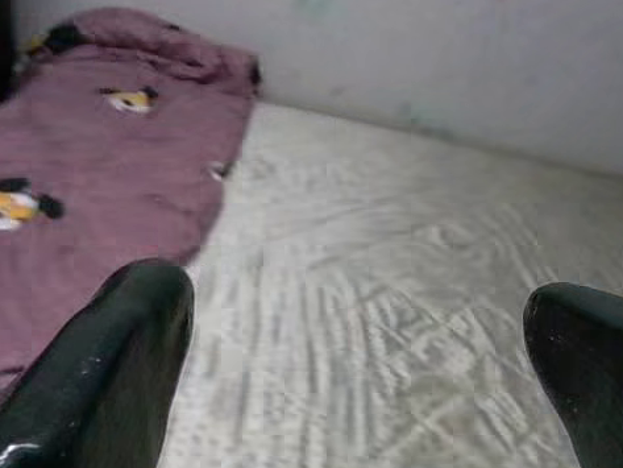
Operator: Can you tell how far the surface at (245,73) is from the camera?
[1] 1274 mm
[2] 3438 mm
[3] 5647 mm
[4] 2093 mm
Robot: 1
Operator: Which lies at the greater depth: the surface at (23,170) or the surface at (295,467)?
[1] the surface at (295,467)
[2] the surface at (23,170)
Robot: 2
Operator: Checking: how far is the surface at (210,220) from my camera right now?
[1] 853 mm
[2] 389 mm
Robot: 1
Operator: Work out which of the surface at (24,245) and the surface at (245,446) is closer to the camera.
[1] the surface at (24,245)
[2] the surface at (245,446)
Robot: 2
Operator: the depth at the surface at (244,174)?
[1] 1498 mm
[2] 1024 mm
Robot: 2
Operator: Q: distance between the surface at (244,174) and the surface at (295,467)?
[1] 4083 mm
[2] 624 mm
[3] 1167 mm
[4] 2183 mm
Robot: 2
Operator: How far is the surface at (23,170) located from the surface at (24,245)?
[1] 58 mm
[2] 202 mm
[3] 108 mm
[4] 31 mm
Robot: 2
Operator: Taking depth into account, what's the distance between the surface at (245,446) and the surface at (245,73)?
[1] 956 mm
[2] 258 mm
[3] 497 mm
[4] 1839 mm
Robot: 1
